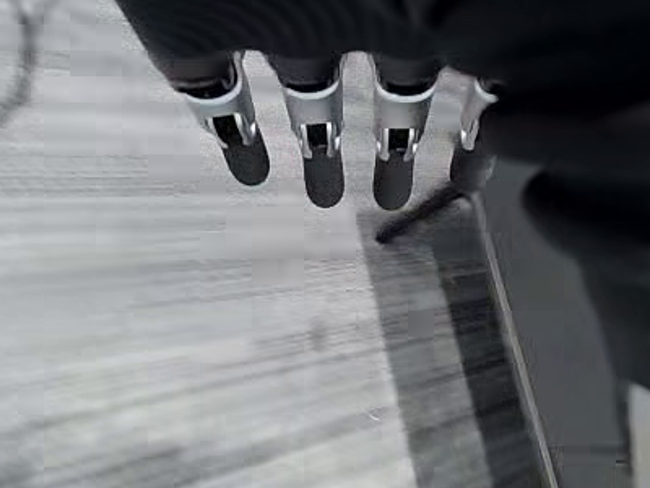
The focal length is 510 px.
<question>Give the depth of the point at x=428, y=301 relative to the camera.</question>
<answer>790 mm.</answer>
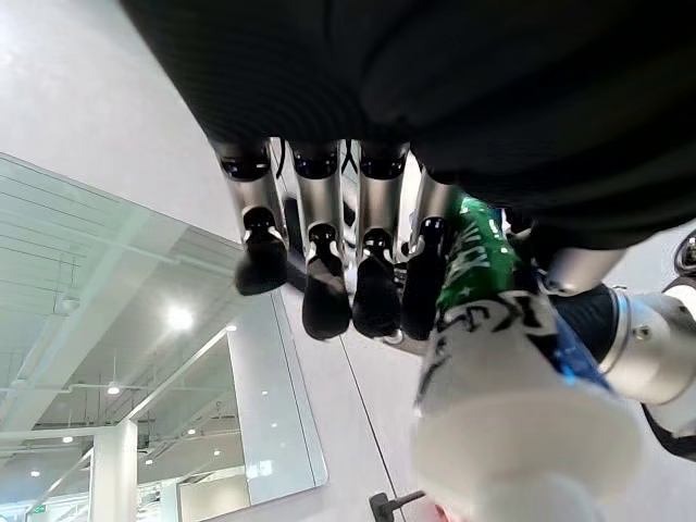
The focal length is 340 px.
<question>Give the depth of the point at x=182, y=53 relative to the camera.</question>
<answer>60 mm.</answer>
